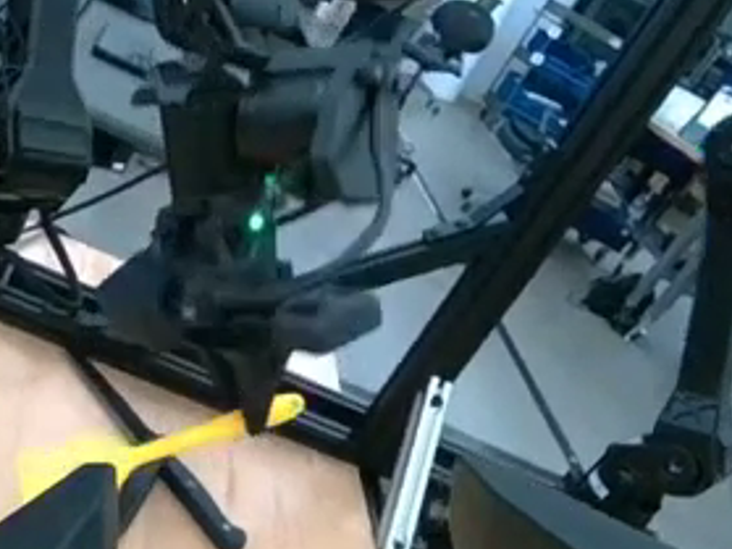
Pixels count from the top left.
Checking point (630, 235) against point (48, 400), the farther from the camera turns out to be point (630, 235).
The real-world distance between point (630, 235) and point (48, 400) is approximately 5105 millimetres.
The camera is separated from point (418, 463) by 665 millimetres.
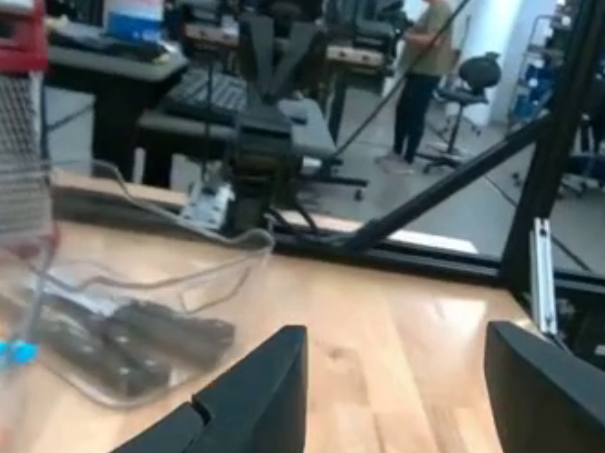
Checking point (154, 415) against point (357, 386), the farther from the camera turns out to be point (357, 386).
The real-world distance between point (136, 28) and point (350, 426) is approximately 946 millimetres.
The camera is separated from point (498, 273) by 780 millimetres.
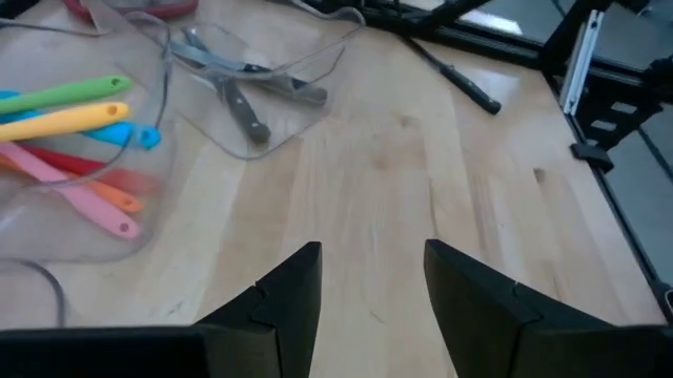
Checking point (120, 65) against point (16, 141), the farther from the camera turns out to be point (120, 65).
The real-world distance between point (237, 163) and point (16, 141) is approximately 179 millimetres.
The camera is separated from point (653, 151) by 2046 millimetres.
